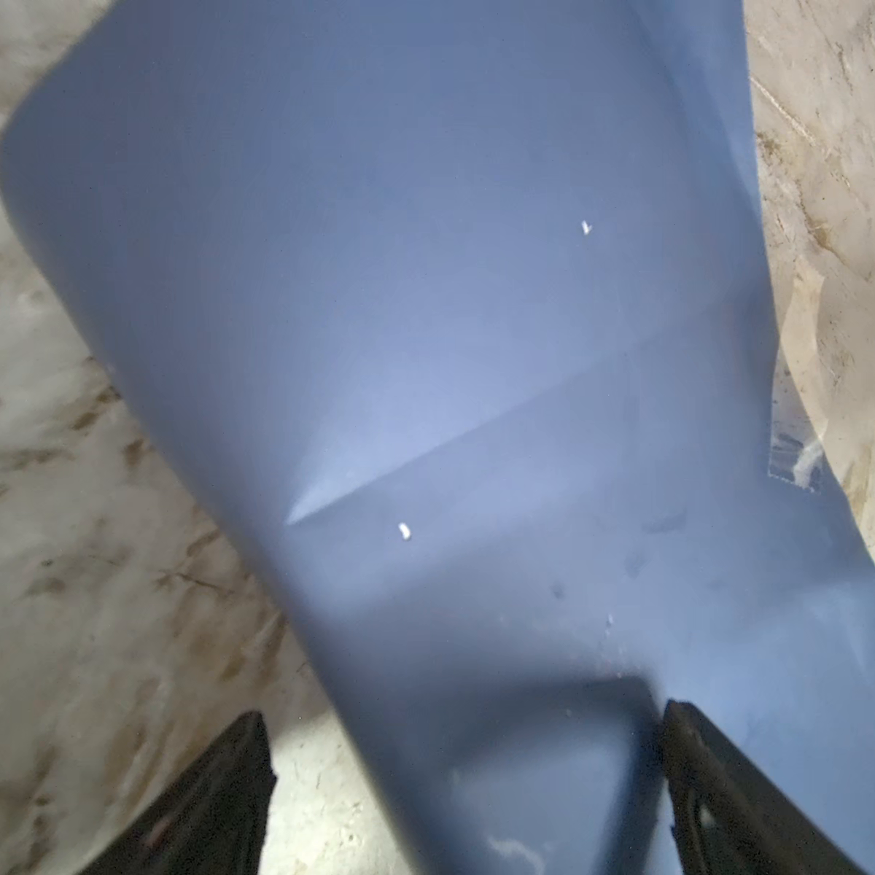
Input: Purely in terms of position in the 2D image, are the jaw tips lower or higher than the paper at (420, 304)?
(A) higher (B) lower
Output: (B) lower
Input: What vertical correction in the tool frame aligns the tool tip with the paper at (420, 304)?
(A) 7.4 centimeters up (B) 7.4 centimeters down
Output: (A) 7.4 centimeters up
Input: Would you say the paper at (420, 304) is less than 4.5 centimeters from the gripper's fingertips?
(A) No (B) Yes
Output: (A) No
